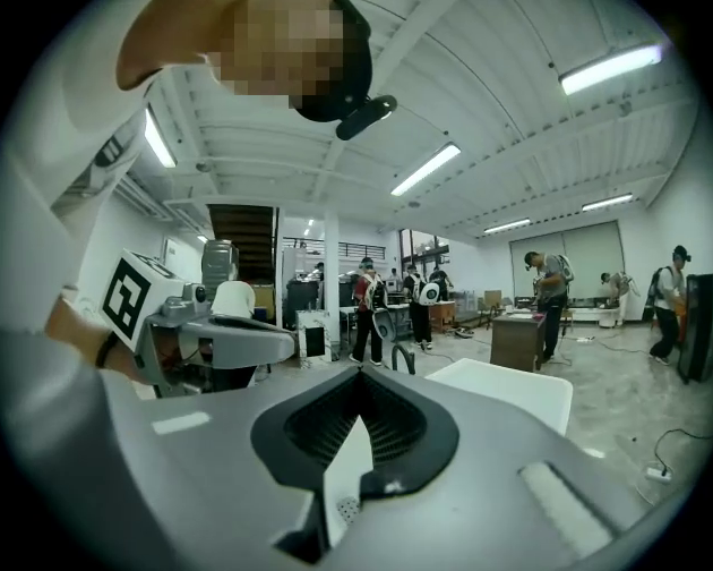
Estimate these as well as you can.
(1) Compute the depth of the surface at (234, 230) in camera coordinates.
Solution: Its depth is about 297.0 cm.
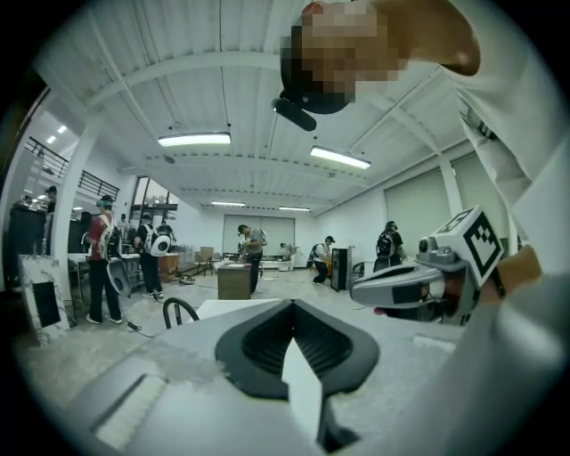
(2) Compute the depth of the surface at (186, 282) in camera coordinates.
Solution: Its depth is about 283.3 cm.
